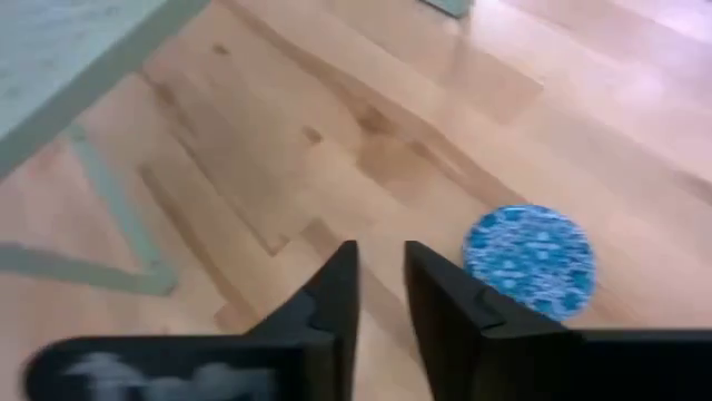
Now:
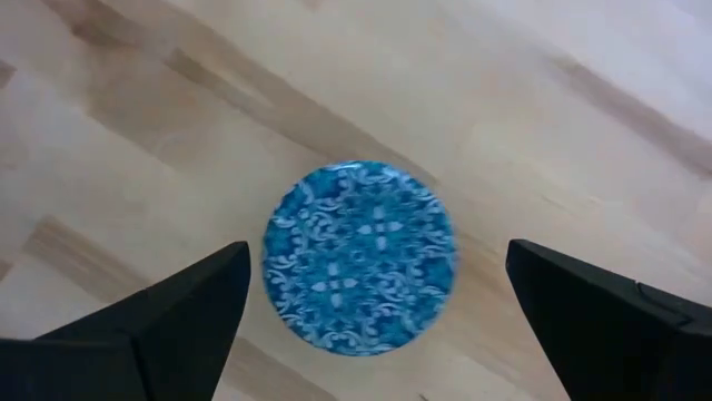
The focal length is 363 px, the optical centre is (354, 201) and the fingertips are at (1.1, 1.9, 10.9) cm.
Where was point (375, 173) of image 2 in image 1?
[542, 212]
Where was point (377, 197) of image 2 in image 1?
[544, 226]
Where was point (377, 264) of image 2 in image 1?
[538, 267]
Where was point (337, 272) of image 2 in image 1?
[510, 266]
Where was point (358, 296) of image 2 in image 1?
[523, 284]
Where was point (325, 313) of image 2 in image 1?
[500, 289]
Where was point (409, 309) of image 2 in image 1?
[559, 298]
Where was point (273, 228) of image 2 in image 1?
[474, 232]
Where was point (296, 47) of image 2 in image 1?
[489, 146]
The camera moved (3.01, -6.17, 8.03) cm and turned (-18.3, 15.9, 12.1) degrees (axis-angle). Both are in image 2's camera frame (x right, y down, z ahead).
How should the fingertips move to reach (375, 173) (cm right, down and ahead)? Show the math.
In image 1: (542, 212)
Lens distortion: small
Corrected for the turn = (542, 212) rotated by (18.3, -15.9, -12.1) degrees = (421, 69)
Shift in y = 69 - 173 = -104 px
Pixels from centre = 69 - 201 = -132 px
Depth = (focal length * move down - pixels from centre * move ahead) / shift = (363 * (-6.17) - (-132) * 8.03) / (-104) = (-2239.71 - (-1059.96)) / (-104) = -1179.75 / (-104) = 11.3 cm
Right of the camera = (x - centre x) * depth / focal length = (375 - 354) * 11.3 / 363 = 0.7 cm
Down from the camera = (y - centre y) * depth / focal length = (173 - 201) * 11.3 / 363 = -0.9 cm
From the fingertips = (right, down, depth) - fingertips = (0.7, -0.9, 11.3) - (1.1, 1.9, 10.9) = (-0.4, -2.8, 0.4) cm
Between the fingers? no
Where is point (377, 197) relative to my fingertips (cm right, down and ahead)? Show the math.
In image 1: (544, 226)
Lens distortion: small
Corrected for the turn = (544, 226) rotated by (18.3, -15.9, -12.1) degrees = (424, 83)
Shift in y = 83 - 197 = -114 px
Pixels from centre = 83 - 201 = -118 px
Depth = (focal length * move down - pixels from centre * move ahead) / shift = (363 * (-6.17) - (-118) * 8.03) / (-114) = (-2239.71 - (-947.54)) / (-114) = -1292.17 / (-114) = 11.3 cm
Right of the camera = (x - centre x) * depth / focal length = (377 - 354) * 11.3 / 363 = 0.7 cm
Down from the camera = (y - centre y) * depth / focal length = (197 - 201) * 11.3 / 363 = -0.1 cm
From the fingertips = (right, down, depth) - fingertips = (0.7, -0.1, 11.3) - (1.1, 1.9, 10.9) = (-0.4, -2.0, 0.4) cm
Between the fingers? maybe
